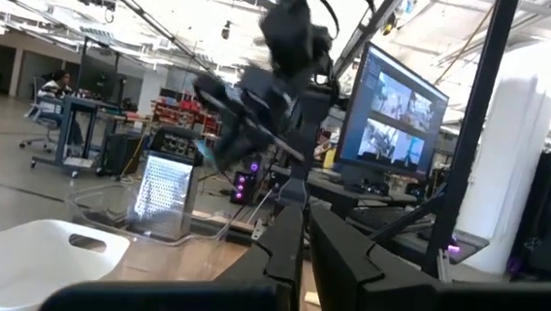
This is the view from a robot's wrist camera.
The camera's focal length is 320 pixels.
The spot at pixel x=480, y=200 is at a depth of 3.28 metres.
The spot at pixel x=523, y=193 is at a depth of 3.27 metres.
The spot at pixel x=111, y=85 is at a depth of 4.32 metres.
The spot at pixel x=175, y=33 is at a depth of 4.46 metres.
